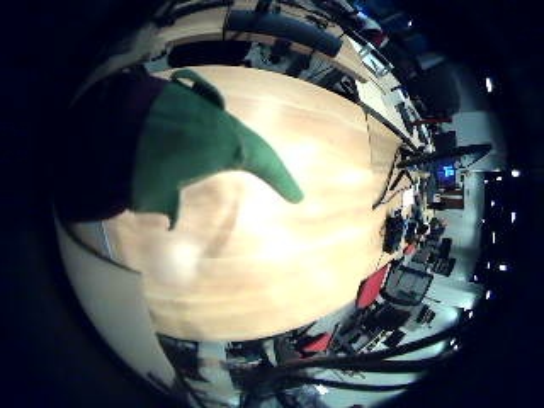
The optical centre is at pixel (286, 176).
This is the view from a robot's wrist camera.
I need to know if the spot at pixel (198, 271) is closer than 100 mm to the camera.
No.
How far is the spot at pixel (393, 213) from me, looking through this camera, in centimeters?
~46.4 cm.
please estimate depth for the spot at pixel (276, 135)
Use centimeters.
~25.5 cm.
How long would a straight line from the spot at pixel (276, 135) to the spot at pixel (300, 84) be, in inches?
~7.0 in.
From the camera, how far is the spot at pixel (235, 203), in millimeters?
~224 mm.
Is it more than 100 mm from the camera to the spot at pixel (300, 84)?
Yes.
